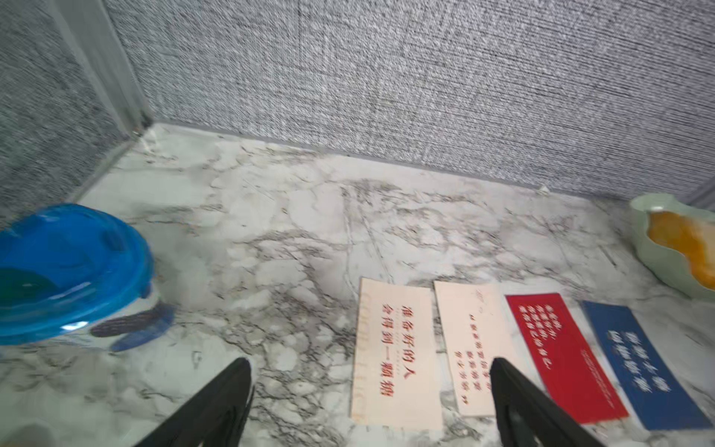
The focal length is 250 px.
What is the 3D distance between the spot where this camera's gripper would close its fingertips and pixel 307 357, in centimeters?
18.2

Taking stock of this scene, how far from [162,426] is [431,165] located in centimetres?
50.1

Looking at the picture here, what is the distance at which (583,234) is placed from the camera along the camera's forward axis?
45.0 cm

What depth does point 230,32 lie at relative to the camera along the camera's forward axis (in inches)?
14.29

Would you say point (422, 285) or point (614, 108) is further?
point (614, 108)

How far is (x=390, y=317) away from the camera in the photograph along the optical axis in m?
0.292

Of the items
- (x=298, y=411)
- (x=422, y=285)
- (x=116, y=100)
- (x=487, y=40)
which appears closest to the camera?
(x=298, y=411)

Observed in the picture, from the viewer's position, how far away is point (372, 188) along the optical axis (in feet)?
1.374

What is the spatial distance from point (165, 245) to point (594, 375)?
52.6cm

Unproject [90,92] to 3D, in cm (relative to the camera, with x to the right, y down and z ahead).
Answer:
(-40.9, -18.8, 37.1)

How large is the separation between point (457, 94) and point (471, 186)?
15.5cm

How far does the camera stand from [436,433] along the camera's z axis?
0.772 feet

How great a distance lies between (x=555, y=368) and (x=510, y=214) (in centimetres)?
23.9

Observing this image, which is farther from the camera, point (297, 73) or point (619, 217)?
point (619, 217)

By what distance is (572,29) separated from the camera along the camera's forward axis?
356 mm

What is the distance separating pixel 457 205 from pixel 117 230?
0.427 meters

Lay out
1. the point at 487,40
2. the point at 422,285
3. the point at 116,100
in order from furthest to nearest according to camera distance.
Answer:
the point at 116,100 → the point at 487,40 → the point at 422,285

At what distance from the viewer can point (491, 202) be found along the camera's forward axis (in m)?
0.457

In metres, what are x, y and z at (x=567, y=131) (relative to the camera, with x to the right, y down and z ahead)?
(0.372, -0.167, 0.460)

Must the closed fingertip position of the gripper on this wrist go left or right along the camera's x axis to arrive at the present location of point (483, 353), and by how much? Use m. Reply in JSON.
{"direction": "right", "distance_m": 0.136}

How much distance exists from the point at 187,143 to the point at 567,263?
633 millimetres

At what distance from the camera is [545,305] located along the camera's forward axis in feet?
1.125

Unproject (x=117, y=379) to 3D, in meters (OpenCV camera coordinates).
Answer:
(-0.214, 0.122, 0.214)

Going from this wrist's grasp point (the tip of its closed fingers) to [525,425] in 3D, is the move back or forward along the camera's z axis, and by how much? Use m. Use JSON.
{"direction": "back", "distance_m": 0.033}

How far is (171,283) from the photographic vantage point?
0.878ft

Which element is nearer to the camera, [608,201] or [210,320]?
[210,320]

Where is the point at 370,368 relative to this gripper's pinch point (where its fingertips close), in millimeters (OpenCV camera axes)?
(5, 85, 161)
